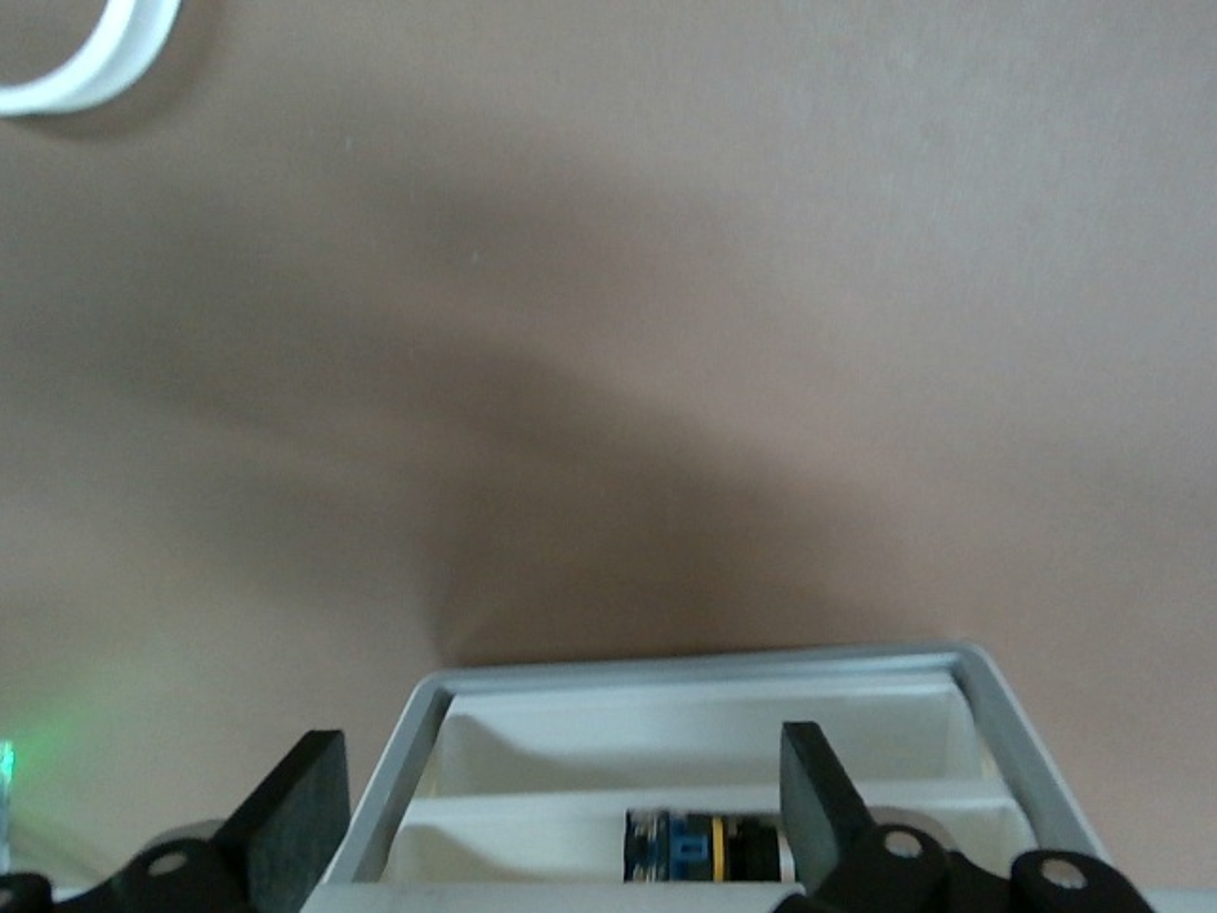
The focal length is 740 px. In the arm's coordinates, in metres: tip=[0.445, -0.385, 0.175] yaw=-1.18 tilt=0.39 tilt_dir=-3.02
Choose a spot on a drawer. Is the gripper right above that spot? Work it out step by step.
Drawer: pixel (571, 735)
Spot straight below the gripper: (631, 423)
Gap right in the picture ~ -0.030 m
Gap up in the picture ~ -0.157 m
Picture right, in the arm's axes = (cos(yaw), sin(yaw)) = (cos(-1.18), sin(-1.18)) = (0.381, -0.925)
Picture up, in the arm's axes = (-sin(yaw), cos(yaw)) = (0.925, 0.381)
Move = gap right * picture right + gap up * picture up = -0.030 * (0.381, -0.925) + (-0.157) * (0.925, 0.381) = (-0.157, -0.032) m
New position = tip + move = (0.445, -0.385) + (-0.157, -0.032) = (0.288, -0.417) m
Length of the move = sqrt((-0.157)**2 + (-0.032)**2) = 0.160 m
Lined up (within 0.02 m)? 0.160 >= 0.02, so no
